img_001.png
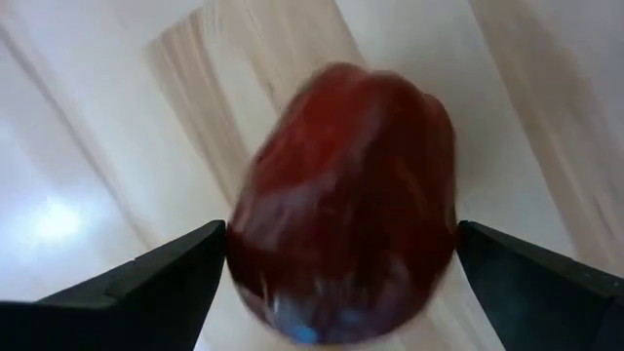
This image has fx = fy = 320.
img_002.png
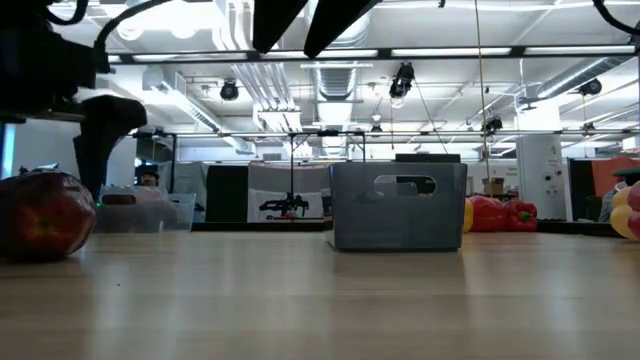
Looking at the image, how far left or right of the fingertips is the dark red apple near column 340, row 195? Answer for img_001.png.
My estimate is 0.3 centimeters left.

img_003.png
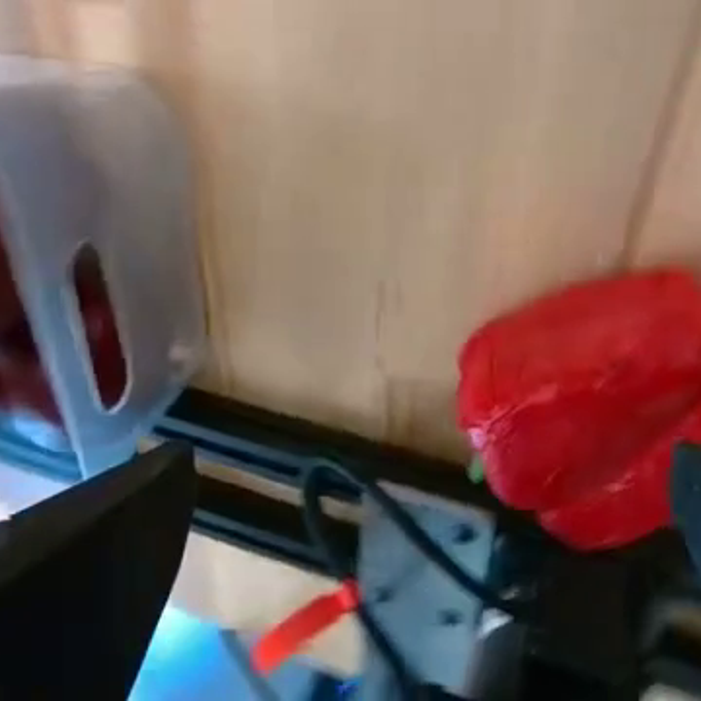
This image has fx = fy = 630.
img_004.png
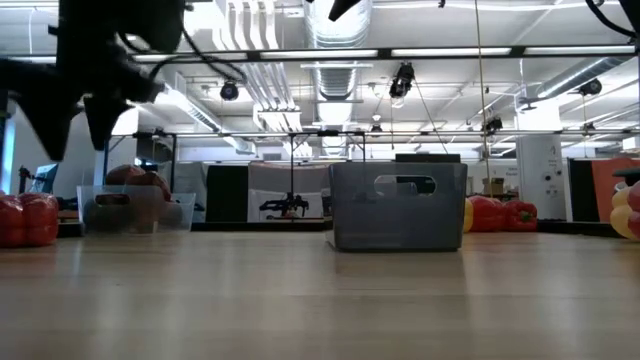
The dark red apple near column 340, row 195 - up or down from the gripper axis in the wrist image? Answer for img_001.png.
In the picture, up.

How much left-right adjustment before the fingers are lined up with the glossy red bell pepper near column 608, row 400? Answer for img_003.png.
Just about 4.7 centimeters right.

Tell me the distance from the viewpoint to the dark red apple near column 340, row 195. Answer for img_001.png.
8.1 centimeters.

